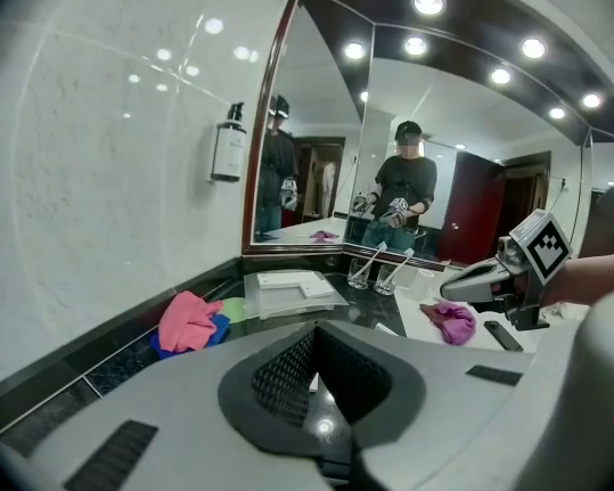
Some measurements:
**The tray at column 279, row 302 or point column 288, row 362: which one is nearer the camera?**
point column 288, row 362

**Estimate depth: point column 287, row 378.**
7.4 centimeters

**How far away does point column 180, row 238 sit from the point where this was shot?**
30.8 centimeters

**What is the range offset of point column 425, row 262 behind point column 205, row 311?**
25.5 centimeters

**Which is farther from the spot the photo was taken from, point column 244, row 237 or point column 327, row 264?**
point column 327, row 264

